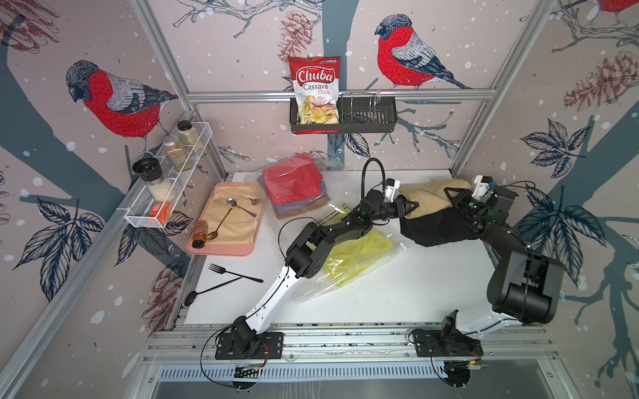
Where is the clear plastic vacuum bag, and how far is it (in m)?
(291, 185), 1.059 m
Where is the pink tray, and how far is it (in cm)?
(229, 224), 103.3 cm
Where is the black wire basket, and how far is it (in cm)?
(359, 112), 109.4 cm
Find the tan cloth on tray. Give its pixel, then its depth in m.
(234, 211), 1.078 m
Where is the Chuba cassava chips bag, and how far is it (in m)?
(316, 88), 0.838 m
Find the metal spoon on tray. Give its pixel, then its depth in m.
(233, 203), 1.095 m
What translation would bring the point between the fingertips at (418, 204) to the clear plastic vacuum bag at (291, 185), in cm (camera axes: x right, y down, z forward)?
-49.3, -7.8, 16.1
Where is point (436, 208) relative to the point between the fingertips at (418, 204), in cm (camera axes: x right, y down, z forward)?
6.2, 1.5, -1.1
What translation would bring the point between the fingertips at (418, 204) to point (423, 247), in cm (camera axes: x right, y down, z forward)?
3.8, 16.9, 4.9
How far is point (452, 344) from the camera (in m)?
0.687
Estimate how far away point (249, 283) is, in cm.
88.3
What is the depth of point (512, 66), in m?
0.850
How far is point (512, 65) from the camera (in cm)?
84.9
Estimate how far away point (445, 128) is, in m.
1.117
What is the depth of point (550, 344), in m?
0.754
